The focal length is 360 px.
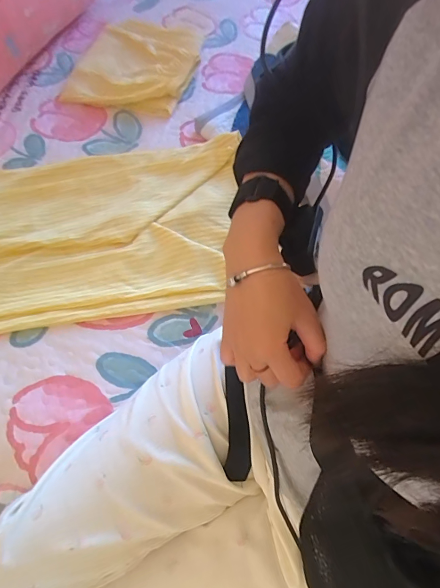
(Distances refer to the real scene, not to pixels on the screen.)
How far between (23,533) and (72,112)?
72.2 cm

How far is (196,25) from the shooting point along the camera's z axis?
90.6 cm

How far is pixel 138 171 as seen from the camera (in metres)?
0.659

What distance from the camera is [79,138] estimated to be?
2.384 ft

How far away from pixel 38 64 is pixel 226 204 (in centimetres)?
53.9

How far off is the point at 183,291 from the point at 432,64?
0.444 m

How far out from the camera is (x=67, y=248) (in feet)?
1.913

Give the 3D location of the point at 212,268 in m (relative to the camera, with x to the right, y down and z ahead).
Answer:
(-0.012, -0.041, 0.584)

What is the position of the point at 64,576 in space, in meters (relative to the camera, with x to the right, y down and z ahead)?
(-0.151, 0.274, 0.348)

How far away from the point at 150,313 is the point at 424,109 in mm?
454

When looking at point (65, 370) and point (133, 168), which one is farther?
point (133, 168)

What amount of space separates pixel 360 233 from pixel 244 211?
155 millimetres

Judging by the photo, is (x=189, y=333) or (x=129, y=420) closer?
(x=129, y=420)

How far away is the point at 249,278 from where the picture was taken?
0.293 m

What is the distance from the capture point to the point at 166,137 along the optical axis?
29.03 inches

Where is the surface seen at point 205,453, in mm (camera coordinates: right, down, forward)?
(-16, 173, 388)

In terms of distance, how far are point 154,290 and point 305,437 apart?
330 mm

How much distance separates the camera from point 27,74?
756mm

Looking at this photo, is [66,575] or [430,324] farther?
[66,575]

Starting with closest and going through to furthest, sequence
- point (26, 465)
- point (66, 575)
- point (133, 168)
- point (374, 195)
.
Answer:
1. point (374, 195)
2. point (66, 575)
3. point (26, 465)
4. point (133, 168)

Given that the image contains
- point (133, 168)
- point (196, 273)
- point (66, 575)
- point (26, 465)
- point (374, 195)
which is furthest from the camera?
point (133, 168)

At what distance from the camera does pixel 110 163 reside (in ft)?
2.166

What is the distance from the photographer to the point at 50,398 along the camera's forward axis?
0.494 metres
